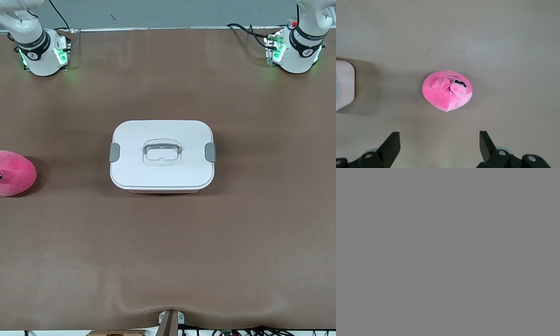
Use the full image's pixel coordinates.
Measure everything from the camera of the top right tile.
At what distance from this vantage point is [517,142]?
621mm

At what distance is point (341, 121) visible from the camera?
64.5 cm

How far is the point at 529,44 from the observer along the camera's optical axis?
0.55 meters

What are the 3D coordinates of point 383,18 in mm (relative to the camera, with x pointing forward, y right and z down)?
(556, -271, -274)

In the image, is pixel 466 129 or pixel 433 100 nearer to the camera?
pixel 433 100

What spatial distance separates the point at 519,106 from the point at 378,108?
63.8cm

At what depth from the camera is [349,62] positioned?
1.948 feet

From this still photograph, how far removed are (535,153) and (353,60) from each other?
93.1 cm

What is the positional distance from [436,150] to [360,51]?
0.57 metres

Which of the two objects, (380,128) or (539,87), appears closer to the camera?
(539,87)

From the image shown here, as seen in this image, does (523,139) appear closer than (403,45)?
No

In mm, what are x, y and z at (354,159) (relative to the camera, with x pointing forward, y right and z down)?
(677, -476, 379)

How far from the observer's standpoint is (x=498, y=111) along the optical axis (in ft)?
1.97

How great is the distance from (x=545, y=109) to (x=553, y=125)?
85 mm

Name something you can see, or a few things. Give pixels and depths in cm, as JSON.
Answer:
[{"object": "toy", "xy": [447, 91], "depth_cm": 43.5}]

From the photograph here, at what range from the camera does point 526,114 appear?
597 mm

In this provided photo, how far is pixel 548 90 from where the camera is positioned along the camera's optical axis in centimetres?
57.4

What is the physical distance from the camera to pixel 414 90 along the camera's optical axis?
60.2 cm
